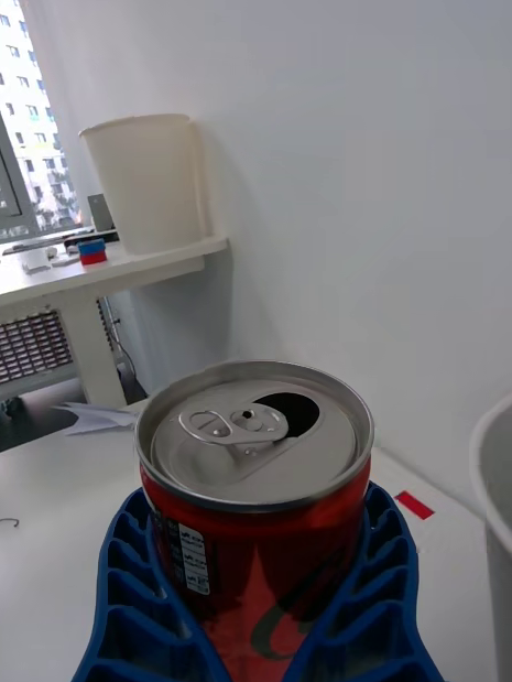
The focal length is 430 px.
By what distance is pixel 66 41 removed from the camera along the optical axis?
1.47 metres

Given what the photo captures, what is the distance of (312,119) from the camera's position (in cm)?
52.0

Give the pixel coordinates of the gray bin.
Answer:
(502,508)

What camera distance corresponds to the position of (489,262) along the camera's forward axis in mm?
367

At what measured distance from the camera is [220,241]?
837 millimetres

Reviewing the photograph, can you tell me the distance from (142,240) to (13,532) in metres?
0.54

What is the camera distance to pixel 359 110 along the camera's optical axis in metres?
0.45

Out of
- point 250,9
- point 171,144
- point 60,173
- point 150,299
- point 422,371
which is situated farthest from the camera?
point 60,173

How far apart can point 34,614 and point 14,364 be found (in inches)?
112.21

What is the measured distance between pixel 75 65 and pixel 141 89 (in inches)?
27.26

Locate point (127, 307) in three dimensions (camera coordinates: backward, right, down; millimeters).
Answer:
(-2294, -684, -175)

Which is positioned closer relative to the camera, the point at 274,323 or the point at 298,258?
the point at 298,258

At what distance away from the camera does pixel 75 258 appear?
3.071ft

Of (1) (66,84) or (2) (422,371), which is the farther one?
(1) (66,84)

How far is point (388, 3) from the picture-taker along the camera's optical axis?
383 mm

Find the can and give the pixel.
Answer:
(254, 508)

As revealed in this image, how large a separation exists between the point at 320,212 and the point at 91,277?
0.43m

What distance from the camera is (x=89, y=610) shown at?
0.44 meters

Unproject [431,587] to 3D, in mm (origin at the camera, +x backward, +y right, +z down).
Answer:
(-397, 163, 230)
